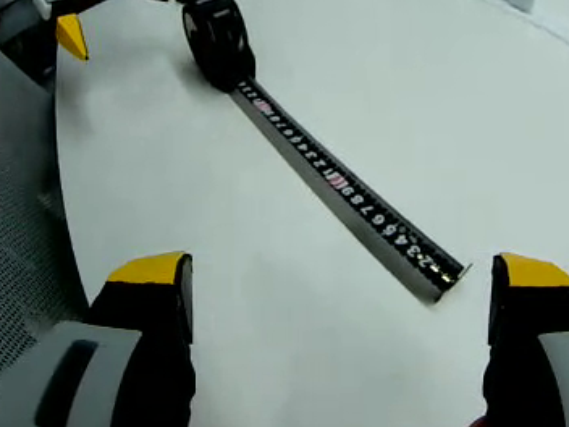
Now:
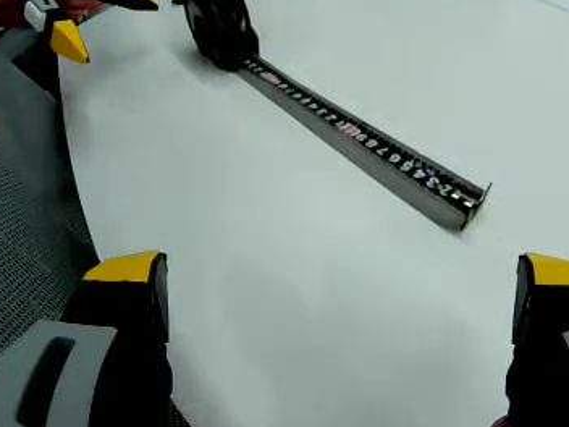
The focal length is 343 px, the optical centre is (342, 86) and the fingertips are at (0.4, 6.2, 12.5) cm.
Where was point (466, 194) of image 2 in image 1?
[445, 268]
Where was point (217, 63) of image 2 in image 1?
[211, 81]
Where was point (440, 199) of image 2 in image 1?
[418, 272]
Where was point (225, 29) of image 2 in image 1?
[221, 47]
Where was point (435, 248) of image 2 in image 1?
[410, 314]
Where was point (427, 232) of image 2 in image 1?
[403, 298]
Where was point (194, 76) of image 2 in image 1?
[188, 91]
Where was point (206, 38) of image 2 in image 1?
[201, 54]
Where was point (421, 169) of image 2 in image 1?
[404, 234]
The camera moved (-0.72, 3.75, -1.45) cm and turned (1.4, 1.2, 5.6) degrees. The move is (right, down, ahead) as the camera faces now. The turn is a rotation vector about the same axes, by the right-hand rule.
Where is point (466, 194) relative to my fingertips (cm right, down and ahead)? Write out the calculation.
Match in image 1: (445, 268)
Lens distortion: too large to triangulate
Estimated depth ≈ 17.9 cm
Right of the camera ≈ 7.0 cm
Down from the camera ≈ 6.1 cm
From the fingertips = (right, down, depth) - fingertips = (7.0, 6.1, 17.9) - (0.4, 6.2, 12.5) = (6.6, -0.1, 5.4) cm
Would the fingertips close on that exact spot? no
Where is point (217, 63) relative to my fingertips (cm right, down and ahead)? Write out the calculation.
Match in image 1: (211, 81)
Lens distortion: small
With the camera's turn undone = (211, 81) rotated by (-1.4, -1.2, -5.6) degrees = (203, 103)
Disparity in y = 103 - 63 = 40 px
Pixels from centre = 103 - 86 = 17 px
Depth = (focal length × move down - pixels from centre × move ahead) / disparity = (343 × 3.75 - 17 × (-1.45)) / 40 = (1286.25 - (-24.65)) / 40 = 1310.9 / 40 = 32.8 cm
Right of the camera ≈ -12.6 cm
Down from the camera ≈ -2.2 cm
From the fingertips = (right, down, depth) - fingertips = (-12.6, -2.2, 32.8) - (0.4, 6.2, 12.5) = (-13.0, -8.4, 20.3) cm
Would the fingertips close on that exact spot? no
